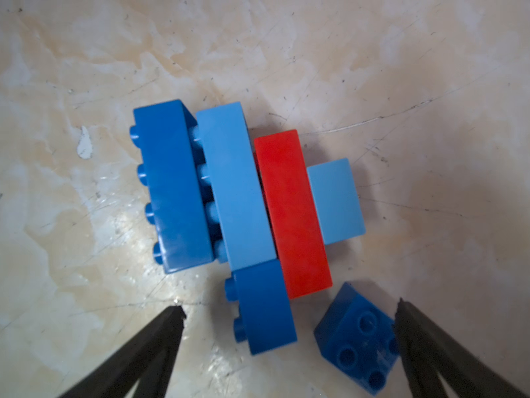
What's the distance between the gripper's fingertips and the loose blue square brick? Give it in centimetres.
3.6 centimetres
